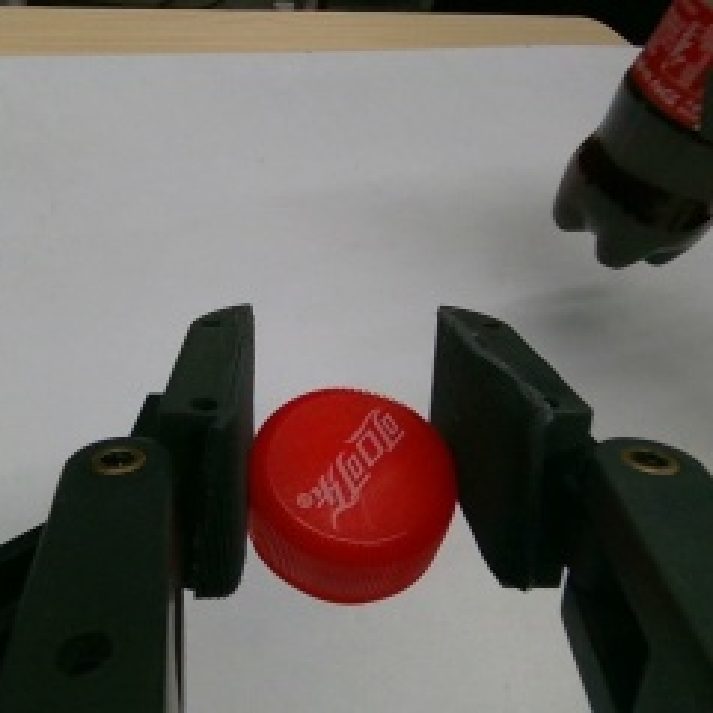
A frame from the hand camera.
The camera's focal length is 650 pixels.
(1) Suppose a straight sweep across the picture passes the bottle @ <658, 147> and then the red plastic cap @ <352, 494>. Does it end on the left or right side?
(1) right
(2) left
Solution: (2)
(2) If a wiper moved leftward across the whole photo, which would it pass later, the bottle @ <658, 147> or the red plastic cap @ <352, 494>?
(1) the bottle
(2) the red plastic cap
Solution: (2)
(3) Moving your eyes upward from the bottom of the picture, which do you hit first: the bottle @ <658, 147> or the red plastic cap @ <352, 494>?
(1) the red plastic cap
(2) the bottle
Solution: (1)
